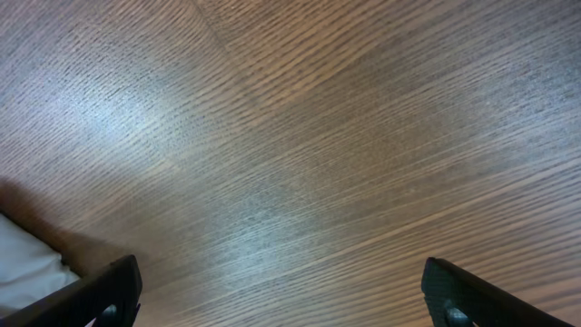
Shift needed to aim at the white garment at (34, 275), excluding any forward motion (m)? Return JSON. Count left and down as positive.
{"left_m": 0.216, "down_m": 0.119}
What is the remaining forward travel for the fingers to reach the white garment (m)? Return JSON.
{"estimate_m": 0.112}
